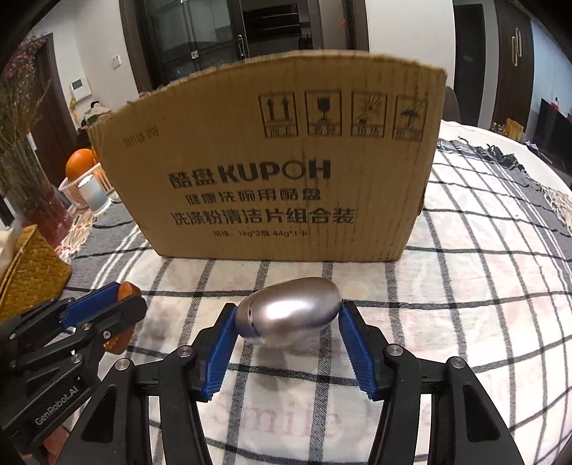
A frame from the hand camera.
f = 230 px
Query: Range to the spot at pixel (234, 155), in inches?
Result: 4.6 inches.
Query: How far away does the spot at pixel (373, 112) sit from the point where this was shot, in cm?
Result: 9.0 centimeters.
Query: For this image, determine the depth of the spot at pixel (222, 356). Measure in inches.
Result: 3.1 inches.
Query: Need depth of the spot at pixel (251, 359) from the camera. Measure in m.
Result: 0.132 meters.
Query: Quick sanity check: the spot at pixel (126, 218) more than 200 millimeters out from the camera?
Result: Yep.
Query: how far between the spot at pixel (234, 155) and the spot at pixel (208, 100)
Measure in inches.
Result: 1.3 inches.
